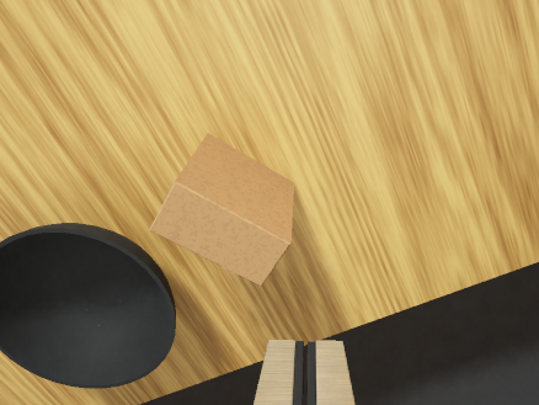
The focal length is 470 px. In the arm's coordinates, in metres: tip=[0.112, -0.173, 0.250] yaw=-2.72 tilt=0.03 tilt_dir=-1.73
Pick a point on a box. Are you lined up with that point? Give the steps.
Box: pixel (229, 211)
Where the gripper would land: (304, 158)
Offset right in the image ≈ -0.038 m
Offset up in the image ≈ 0.001 m
Image right, in the arm's axes = (cos(yaw), sin(yaw)) = (cos(-2.72), sin(-2.72)) = (-0.912, -0.409)
Image up, in the arm's axes = (-sin(yaw), cos(yaw)) = (0.409, -0.912)
Move = offset right × image right + offset up × image up = -0.038 × (-0.912, -0.409) + 0.001 × (0.409, -0.912) = (0.035, 0.015) m
Goal = tip + move = (0.112, -0.173) + (0.035, 0.015) = (0.147, -0.158) m
Length of the move = √(0.035² + 0.015²) = 0.038 m
Lined up (within 0.02 m)? 0.038 ≥ 0.02, so no
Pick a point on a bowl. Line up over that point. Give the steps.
Bowl: pixel (83, 305)
Where the gripper would land: (304, 158)
Offset right in the image ≈ -0.170 m
Offset up in the image ≈ -0.120 m
Image right, in the arm's axes = (cos(yaw), sin(yaw)) = (cos(-2.72), sin(-2.72)) = (-0.912, -0.409)
Image up, in the arm's axes = (-sin(yaw), cos(yaw)) = (0.409, -0.912)
Move = offset right × image right + offset up × image up = -0.170 × (-0.912, -0.409) + (-0.120) × (0.409, -0.912) = (0.106, 0.179) m
Goal = tip + move = (0.112, -0.173) + (0.106, 0.179) = (0.218, 0.006) m
Length of the move = √(0.106² + 0.179²) = 0.208 m
Lined up already (within 0.02 m)? 0.208 ≥ 0.02, so no
